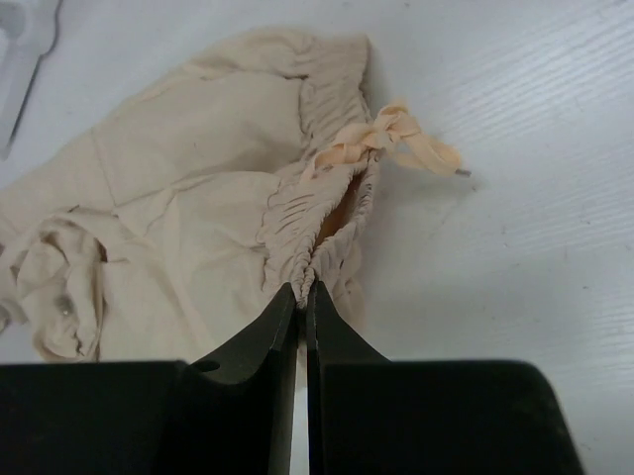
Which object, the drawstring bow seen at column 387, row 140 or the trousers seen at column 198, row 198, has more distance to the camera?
the trousers
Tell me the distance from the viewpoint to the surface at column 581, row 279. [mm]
241mm
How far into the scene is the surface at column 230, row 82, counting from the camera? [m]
0.315m
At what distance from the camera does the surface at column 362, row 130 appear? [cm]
19.4cm
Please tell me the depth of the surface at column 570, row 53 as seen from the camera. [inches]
9.0in
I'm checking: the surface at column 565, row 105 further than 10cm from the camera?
yes
